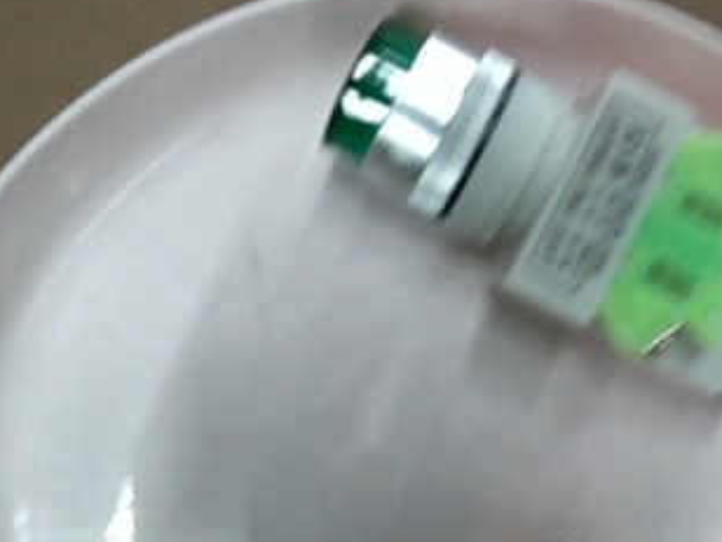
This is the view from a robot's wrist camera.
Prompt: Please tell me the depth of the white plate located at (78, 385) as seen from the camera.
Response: 16.2 centimetres or so.

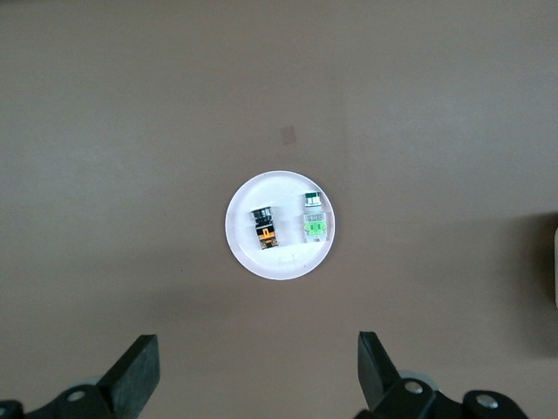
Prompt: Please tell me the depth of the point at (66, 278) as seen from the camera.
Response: 60.1 centimetres or so.

